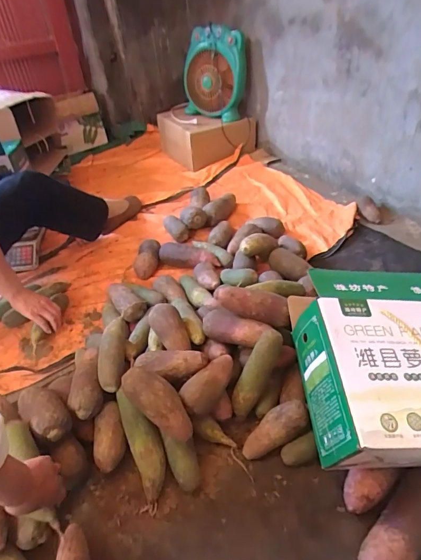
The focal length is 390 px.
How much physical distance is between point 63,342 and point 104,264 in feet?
1.040

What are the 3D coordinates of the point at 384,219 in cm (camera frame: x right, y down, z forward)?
(57.7, -20.2, 130.3)

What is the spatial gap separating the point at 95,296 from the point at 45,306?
168 mm

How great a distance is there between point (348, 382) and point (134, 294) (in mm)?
602

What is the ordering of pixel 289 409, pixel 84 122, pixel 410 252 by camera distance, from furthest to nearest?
pixel 84 122 > pixel 410 252 > pixel 289 409

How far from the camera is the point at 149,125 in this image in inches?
69.17

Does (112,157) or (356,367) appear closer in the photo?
(356,367)

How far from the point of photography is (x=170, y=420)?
724 mm

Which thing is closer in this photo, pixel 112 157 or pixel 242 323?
pixel 242 323

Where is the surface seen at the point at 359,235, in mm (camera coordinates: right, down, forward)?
(492, -147, 1296)

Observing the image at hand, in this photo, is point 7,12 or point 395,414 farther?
point 7,12

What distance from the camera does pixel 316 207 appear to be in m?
1.428

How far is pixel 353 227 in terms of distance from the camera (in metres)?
1.313

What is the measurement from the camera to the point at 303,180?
1631 mm

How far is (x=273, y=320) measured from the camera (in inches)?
33.31

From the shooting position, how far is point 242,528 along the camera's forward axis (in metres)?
0.691

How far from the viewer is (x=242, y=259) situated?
45.76 inches

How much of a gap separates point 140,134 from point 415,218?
122.1cm

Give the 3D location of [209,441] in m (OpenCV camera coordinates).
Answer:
(-0.003, 0.327, 0.797)

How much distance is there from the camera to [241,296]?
2.743 ft

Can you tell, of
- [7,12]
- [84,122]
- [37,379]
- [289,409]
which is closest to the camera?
[289,409]

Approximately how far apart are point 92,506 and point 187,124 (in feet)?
4.359

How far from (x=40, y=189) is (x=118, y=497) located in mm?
779
